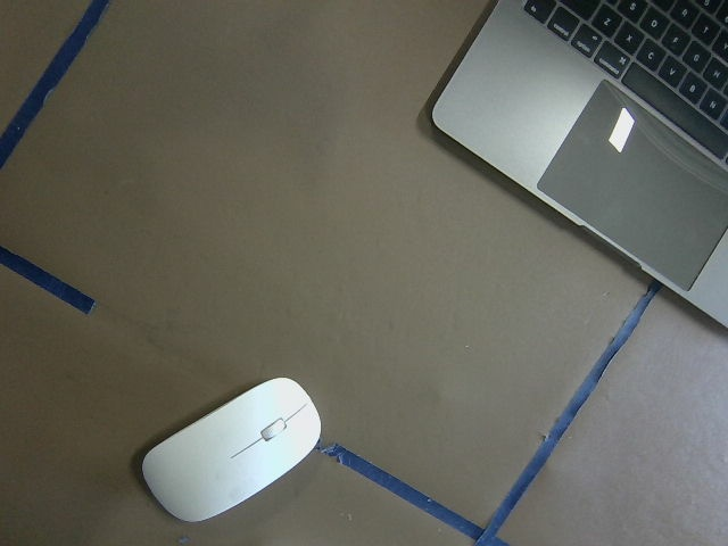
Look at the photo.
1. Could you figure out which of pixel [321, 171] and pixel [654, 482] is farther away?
pixel [654, 482]
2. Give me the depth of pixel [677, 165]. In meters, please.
0.363
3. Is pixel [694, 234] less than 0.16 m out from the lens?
no
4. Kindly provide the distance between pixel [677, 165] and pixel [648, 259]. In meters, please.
0.067
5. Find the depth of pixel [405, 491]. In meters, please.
0.361
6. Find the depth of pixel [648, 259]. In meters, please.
0.367
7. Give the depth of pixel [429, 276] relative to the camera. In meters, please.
0.350
